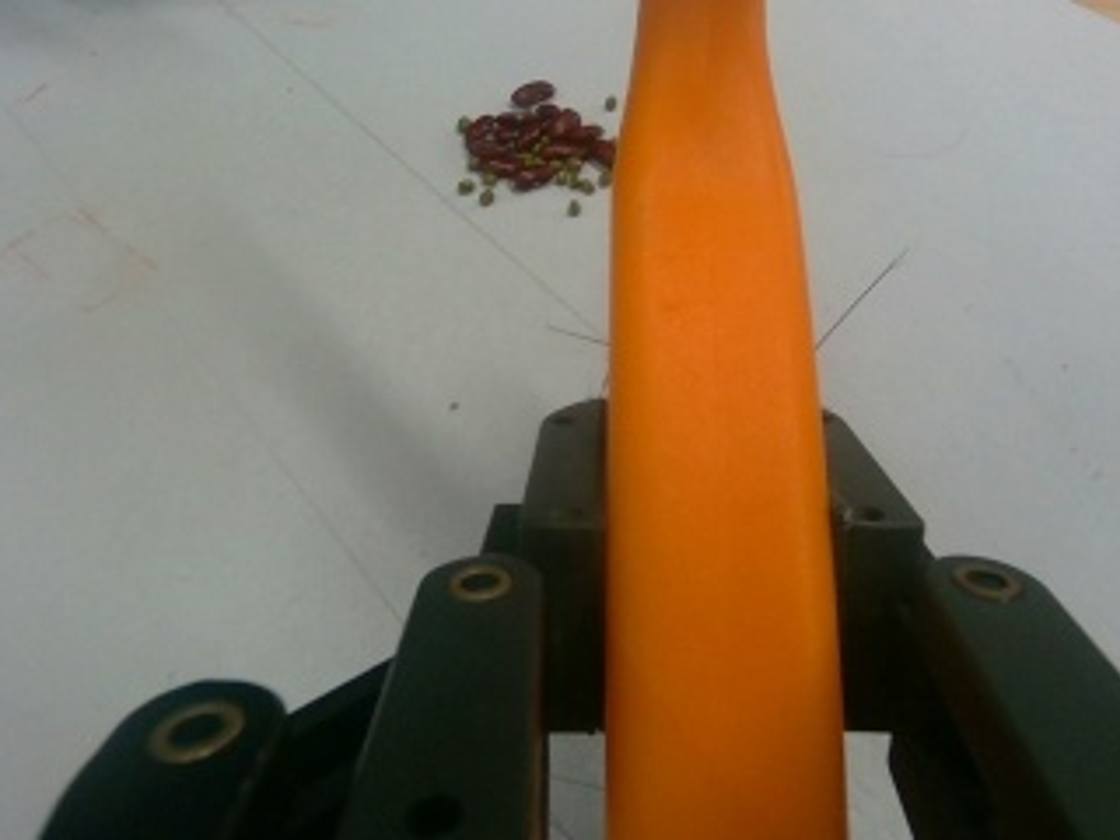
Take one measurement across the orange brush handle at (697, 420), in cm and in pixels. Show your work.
Actual size ≈ 2.2 cm
Endpoints: (611, 423), (820, 416)
Apparent size = sqrt((820 - 611)^2 + (423 - 416)^2) = 209 px
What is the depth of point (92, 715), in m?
0.163
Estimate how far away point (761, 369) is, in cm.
8.2
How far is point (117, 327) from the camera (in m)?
0.220
